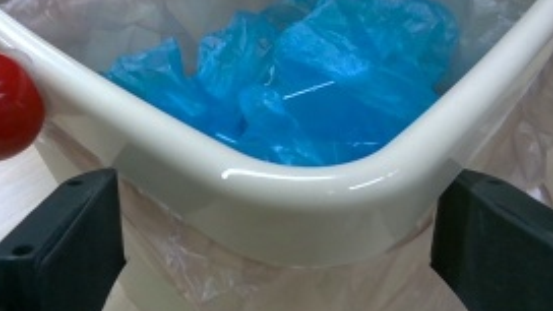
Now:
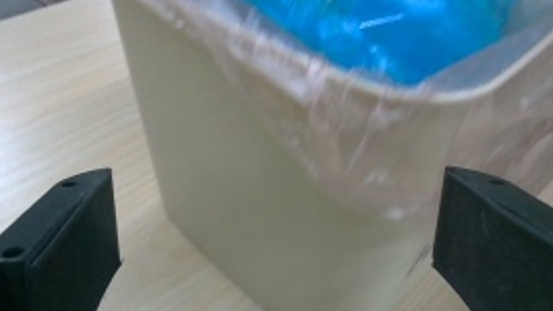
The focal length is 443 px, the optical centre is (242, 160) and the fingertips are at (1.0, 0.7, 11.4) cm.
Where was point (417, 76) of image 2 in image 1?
[346, 153]
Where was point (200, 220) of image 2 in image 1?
[156, 303]
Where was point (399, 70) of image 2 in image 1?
[325, 149]
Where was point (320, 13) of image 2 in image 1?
[247, 78]
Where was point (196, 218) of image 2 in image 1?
[152, 301]
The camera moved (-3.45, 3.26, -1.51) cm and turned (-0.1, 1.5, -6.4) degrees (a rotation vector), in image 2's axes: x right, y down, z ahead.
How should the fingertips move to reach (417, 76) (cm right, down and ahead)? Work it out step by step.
In image 1: (346, 153)
Lens distortion: small
Corrected for the turn = (346, 153) rotated by (0.1, -1.5, 6.4) degrees = (334, 163)
Shift in y = 163 - 76 = 87 px
Pixels from centre = 163 - 160 = 3 px
Depth = (focal length * move down - pixels from centre * move ahead) / shift = (443 * 3.26 - 3 * (-1.51)) / 87 = (1444.18 - (-4.53)) / 87 = 1448.71 / 87 = 16.7 cm
Right of the camera = (x - centre x) * depth / focal length = (417 - 242) * 16.7 / 443 = 6.6 cm
Down from the camera = (y - centre y) * depth / focal length = (76 - 160) * 16.7 / 443 = -3.2 cm
From the fingertips = (right, down, depth) - fingertips = (6.6, -3.2, 16.7) - (1.0, 0.7, 11.4) = (5.6, -3.9, 5.3) cm
Between the fingers? no
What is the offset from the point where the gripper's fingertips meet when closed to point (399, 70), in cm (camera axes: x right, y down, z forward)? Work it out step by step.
In image 1: (325, 149)
Lens distortion: small
Corrected for the turn = (325, 149) rotated by (0.1, -1.5, 6.4) degrees = (314, 157)
Shift in y = 157 - 70 = 87 px
Pixels from centre = 157 - 160 = -3 px
Depth = (focal length * move down - pixels from centre * move ahead) / shift = (443 * 3.26 - (-3) * (-1.51)) / 87 = (1444.18 - 4.53) / 87 = 1439.65 / 87 = 16.5 cm
Right of the camera = (x - centre x) * depth / focal length = (399 - 242) * 16.5 / 443 = 5.8 cm
Down from the camera = (y - centre y) * depth / focal length = (70 - 160) * 16.5 / 443 = -3.4 cm
From the fingertips = (right, down, depth) - fingertips = (5.8, -3.4, 16.5) - (1.0, 0.7, 11.4) = (4.8, -4.1, 5.1) cm
Between the fingers? no
